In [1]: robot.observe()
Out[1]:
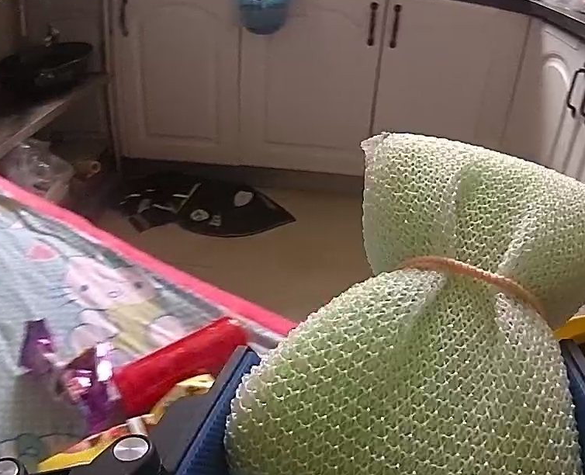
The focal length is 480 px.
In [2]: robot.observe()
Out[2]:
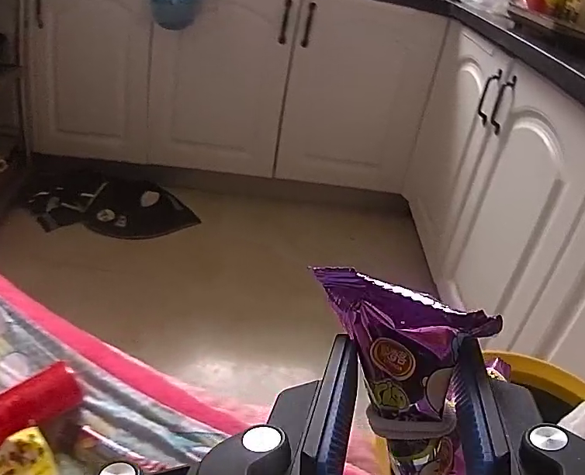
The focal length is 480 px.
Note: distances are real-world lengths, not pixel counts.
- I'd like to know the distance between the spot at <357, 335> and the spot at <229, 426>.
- around 0.206 m
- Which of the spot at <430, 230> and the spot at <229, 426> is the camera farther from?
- the spot at <430, 230>
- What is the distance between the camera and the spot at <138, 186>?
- around 1.504 m
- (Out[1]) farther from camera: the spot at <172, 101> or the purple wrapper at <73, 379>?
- the spot at <172, 101>
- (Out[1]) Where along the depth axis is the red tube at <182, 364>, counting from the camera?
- around 0.282 m
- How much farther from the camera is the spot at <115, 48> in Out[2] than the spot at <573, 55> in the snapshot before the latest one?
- 0.374 m
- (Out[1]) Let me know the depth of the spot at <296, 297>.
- around 1.217 m
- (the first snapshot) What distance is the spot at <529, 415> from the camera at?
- around 0.080 m
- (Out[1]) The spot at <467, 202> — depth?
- around 0.119 m
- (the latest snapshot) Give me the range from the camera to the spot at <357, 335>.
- around 0.112 m
